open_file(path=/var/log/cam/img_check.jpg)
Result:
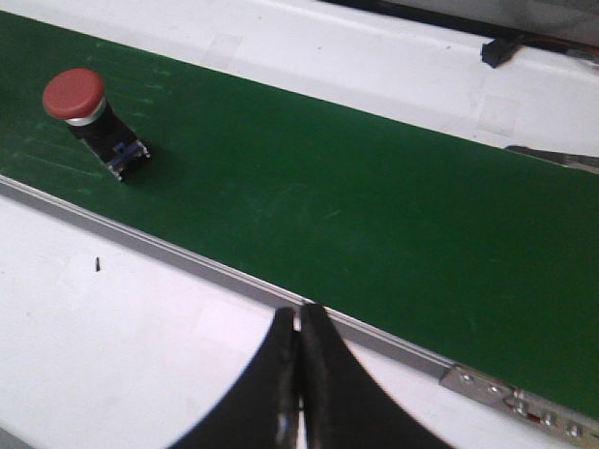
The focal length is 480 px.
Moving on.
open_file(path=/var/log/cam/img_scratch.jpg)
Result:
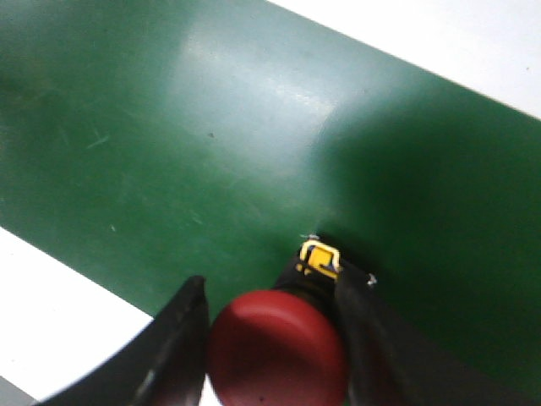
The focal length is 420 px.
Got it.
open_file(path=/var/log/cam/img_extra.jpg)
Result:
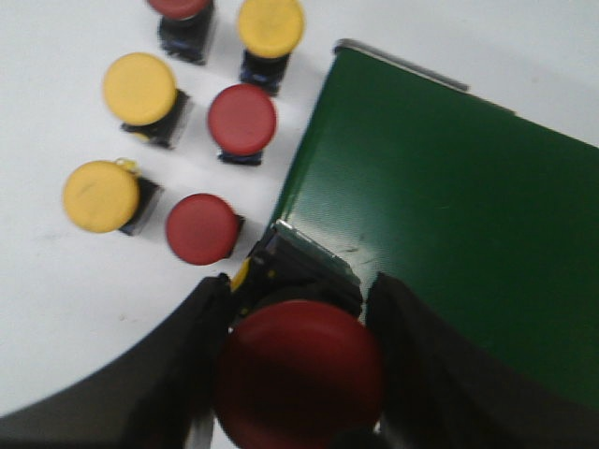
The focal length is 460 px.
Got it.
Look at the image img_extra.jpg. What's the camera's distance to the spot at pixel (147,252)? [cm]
Approximately 31.4 centimeters.
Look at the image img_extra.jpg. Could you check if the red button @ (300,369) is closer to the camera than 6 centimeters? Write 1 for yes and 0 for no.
0
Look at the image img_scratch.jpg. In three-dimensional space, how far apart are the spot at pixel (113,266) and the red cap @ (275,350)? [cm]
It comes to 13.0 centimeters.
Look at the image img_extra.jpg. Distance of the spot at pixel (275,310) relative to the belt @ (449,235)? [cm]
They're about 18.4 centimeters apart.
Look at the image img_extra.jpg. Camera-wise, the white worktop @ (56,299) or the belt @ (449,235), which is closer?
the belt
